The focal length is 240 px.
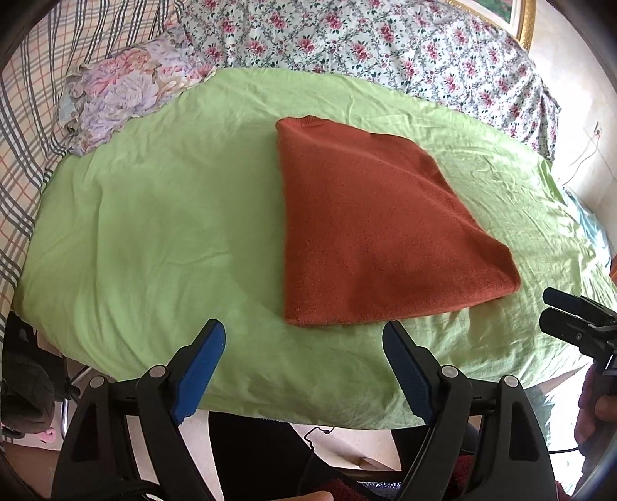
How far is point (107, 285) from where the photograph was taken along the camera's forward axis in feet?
0.56

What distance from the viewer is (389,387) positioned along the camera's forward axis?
16.1 centimetres

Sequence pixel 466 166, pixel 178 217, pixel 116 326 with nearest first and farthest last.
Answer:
1. pixel 116 326
2. pixel 178 217
3. pixel 466 166

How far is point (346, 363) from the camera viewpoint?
0.17 m

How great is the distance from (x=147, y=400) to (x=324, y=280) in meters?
0.14

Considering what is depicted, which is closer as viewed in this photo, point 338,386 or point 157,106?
point 338,386

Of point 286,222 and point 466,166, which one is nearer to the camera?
point 286,222

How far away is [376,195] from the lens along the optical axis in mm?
234

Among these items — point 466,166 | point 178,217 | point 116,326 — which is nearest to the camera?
point 116,326

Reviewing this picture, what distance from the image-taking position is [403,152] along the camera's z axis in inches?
12.42

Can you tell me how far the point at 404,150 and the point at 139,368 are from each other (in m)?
0.43

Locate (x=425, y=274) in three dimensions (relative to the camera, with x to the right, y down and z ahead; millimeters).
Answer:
(110, 14, 197)

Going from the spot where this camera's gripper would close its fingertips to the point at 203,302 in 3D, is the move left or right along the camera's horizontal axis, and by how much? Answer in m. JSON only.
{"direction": "left", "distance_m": 0.081}

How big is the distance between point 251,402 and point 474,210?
417mm

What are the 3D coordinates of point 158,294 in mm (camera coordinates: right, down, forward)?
(-125, 31, 177)

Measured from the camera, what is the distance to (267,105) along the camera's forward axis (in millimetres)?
426

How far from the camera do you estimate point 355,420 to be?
0.531 feet

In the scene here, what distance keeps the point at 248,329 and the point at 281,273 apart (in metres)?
0.06

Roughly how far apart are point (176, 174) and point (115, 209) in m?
0.09

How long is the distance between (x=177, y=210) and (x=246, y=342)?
0.16m

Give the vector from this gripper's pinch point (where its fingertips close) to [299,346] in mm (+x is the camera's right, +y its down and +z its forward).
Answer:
(-3, 31, 40)

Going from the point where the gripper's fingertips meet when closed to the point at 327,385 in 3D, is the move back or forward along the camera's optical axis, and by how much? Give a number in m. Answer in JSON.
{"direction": "forward", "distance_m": 0.029}

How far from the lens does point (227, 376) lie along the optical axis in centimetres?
15.3

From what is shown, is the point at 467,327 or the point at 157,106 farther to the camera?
the point at 157,106

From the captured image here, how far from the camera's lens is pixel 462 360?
18.0cm

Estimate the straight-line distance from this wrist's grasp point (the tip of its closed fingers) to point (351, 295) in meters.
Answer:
0.06

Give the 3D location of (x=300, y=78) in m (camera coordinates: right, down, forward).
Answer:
(-0.008, -0.477, 0.498)
